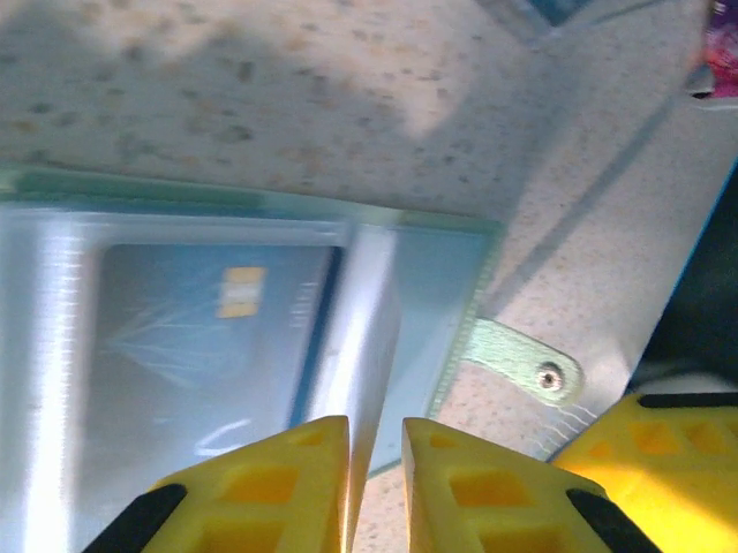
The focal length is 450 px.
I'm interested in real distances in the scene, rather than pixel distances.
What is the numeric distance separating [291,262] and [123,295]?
3.3 cm

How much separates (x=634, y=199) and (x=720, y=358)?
1.249 feet

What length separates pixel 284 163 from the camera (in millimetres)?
99

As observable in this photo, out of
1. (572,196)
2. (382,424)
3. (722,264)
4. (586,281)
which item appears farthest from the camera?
(722,264)

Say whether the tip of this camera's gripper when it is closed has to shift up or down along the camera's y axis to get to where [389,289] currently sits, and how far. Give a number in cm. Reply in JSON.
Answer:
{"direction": "up", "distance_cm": 3.0}

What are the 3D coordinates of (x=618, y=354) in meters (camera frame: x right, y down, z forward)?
(0.246, 0.077, 0.439)

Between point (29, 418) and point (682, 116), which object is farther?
point (682, 116)

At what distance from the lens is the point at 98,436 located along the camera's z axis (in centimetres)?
8.1

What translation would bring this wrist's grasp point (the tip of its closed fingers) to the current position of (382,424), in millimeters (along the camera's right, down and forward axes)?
(3, 19, 67)

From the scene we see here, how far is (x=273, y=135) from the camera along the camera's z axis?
95mm

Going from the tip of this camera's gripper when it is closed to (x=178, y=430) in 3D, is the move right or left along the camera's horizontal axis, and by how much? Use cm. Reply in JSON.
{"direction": "left", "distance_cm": 4.1}

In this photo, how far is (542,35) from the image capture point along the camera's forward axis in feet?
0.475

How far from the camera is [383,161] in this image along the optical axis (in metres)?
0.120

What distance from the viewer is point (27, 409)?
0.072 metres

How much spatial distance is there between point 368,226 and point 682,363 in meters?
0.600

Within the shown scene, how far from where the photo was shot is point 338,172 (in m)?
0.111

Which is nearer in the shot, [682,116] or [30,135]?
[30,135]

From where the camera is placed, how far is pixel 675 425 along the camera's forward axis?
0.113 meters

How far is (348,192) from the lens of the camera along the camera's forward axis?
0.379 ft

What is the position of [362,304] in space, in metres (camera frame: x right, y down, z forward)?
(-0.002, 0.008, 0.125)

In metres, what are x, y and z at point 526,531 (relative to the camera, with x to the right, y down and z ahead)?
(0.020, 0.033, 0.058)

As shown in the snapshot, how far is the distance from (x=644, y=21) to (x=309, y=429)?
22.0cm

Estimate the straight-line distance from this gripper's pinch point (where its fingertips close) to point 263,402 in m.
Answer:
0.030

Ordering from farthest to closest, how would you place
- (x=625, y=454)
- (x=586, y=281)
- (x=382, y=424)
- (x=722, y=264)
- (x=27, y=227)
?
(x=722, y=264), (x=586, y=281), (x=382, y=424), (x=625, y=454), (x=27, y=227)

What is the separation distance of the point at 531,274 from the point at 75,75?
194mm

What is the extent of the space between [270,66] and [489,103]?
79mm

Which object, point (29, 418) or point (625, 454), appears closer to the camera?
point (29, 418)
